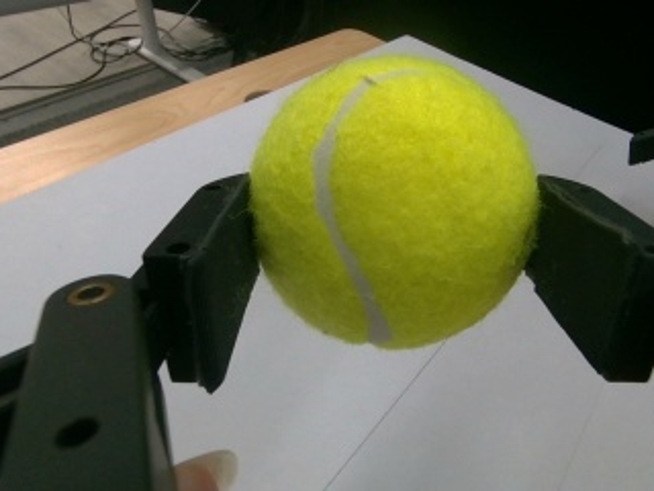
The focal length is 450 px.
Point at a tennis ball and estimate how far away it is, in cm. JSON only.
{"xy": [395, 191], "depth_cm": 7.0}
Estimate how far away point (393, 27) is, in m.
1.391
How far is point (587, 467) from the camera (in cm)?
24.0
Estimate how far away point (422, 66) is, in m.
0.078
